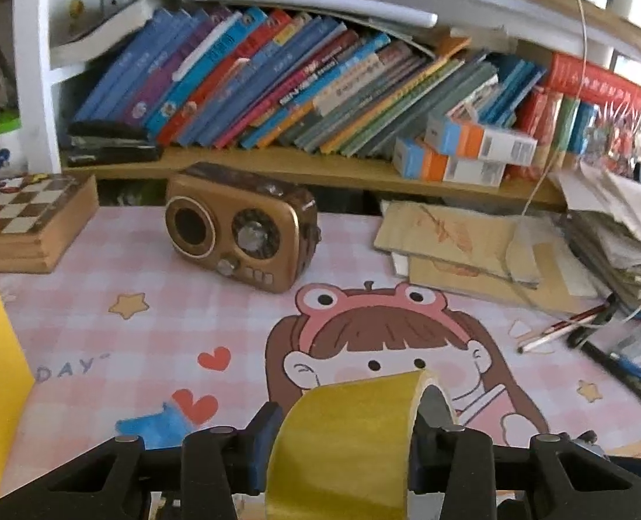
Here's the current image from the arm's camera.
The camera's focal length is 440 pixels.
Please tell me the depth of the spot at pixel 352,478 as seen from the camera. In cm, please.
9.4 centimeters

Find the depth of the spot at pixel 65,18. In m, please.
0.467 meters

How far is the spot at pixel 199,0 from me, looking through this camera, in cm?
46.3 centimeters

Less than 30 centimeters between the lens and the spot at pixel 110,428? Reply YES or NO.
YES

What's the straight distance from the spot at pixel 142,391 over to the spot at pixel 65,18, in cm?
53.2 centimeters

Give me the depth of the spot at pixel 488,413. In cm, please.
28.6 centimeters

